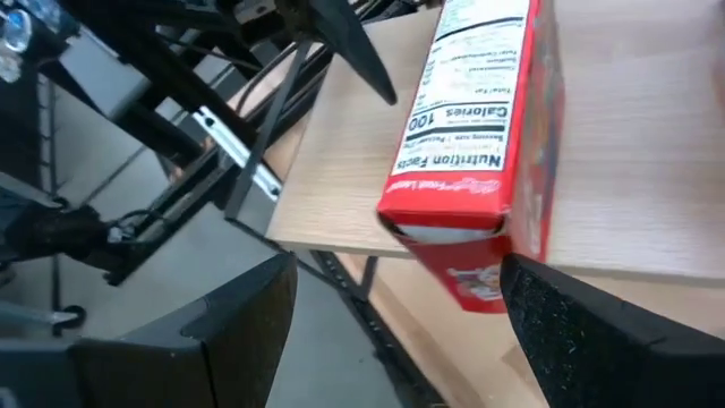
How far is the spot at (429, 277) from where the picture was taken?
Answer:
33.2 cm.
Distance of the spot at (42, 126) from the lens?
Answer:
308.6 cm.
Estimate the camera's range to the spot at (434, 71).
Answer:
12.7 cm.
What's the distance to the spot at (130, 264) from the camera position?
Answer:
51.8 cm.
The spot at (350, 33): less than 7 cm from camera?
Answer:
No.
